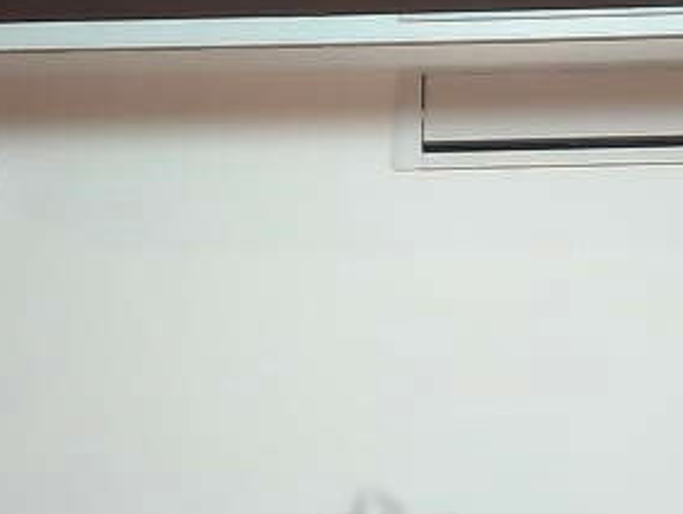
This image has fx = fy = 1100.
Question: Which of the two, point <250, 250> or point <567, 401>, is further from the camera?
Answer: Point <250, 250>

Question: Let me know the depth of point <519, 212>. Report lengths in m.
Answer: 0.458 m

Question: For this image, determine the depth of point <228, 410>. Report lengths in m.
Answer: 0.367 m

Question: Is point <507, 391> nearer the camera than point <628, 187>, or is it the reverse?
Answer: Point <507, 391>

